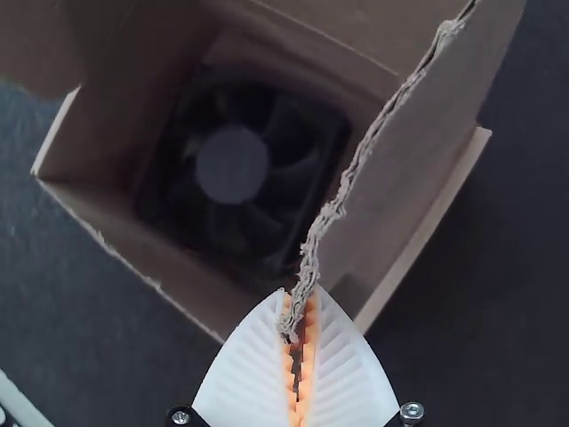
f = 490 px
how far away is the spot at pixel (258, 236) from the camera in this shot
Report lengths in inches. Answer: 10.2
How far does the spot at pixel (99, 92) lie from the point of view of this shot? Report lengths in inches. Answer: 8.7
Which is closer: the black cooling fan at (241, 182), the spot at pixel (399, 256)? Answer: spot at pixel (399, 256)
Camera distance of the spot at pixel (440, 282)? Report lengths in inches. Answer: 10.0
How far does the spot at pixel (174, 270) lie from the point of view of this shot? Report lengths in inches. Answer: 9.1
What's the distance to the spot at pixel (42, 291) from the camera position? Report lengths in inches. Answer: 12.4
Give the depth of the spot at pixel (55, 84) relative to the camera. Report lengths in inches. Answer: 7.5
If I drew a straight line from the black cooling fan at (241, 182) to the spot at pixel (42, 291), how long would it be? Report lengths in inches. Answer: 7.2
